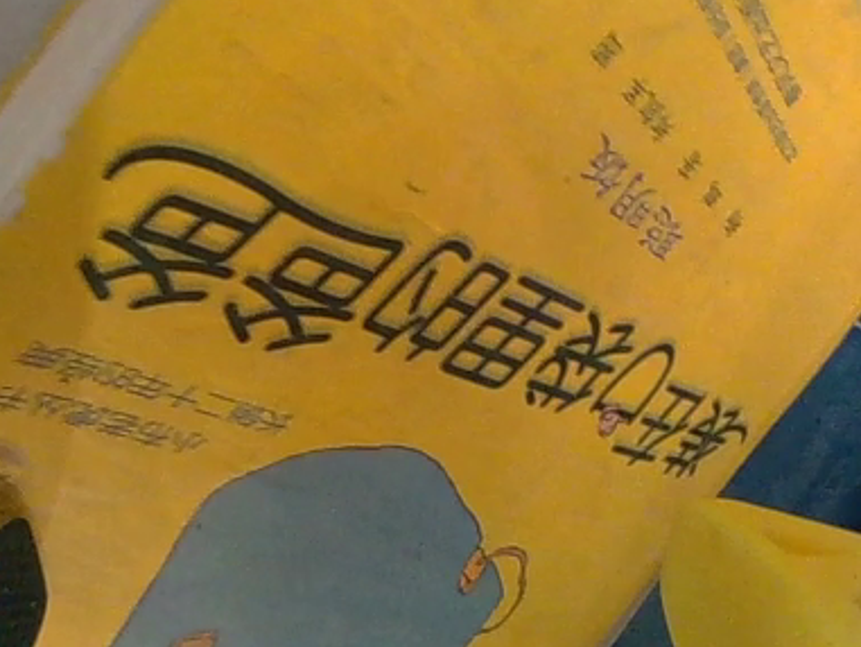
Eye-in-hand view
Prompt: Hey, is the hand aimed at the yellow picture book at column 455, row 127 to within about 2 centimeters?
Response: Nope

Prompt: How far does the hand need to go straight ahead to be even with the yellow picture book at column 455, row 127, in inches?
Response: 0.6 inches

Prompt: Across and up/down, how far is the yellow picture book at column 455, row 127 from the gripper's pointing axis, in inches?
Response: 0.5 inches right / 1.6 inches up

